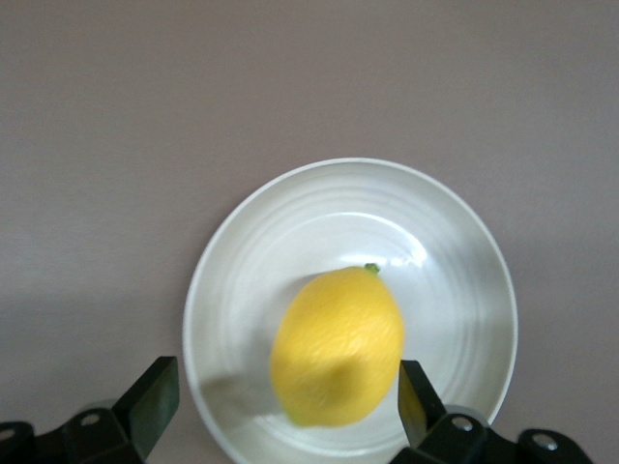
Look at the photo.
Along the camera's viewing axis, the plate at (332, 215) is 0.235 m out.
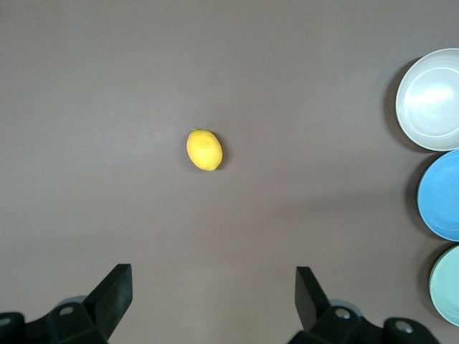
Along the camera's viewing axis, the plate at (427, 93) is 0.561 m out.
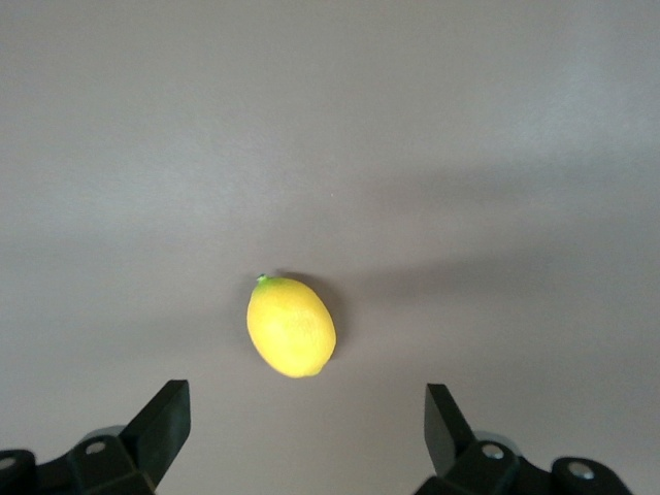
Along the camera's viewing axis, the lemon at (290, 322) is 0.300 m out.
